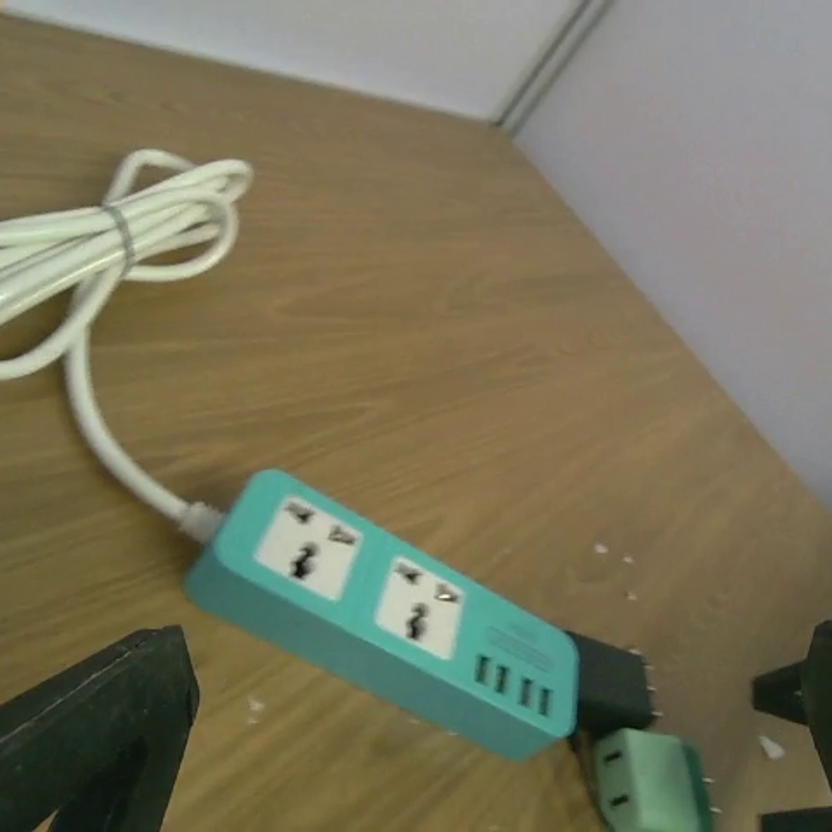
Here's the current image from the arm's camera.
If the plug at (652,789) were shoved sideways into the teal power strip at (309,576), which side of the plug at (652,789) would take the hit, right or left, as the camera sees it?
left
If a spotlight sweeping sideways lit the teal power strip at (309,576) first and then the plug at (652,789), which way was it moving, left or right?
right
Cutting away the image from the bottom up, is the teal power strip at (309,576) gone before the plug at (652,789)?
no
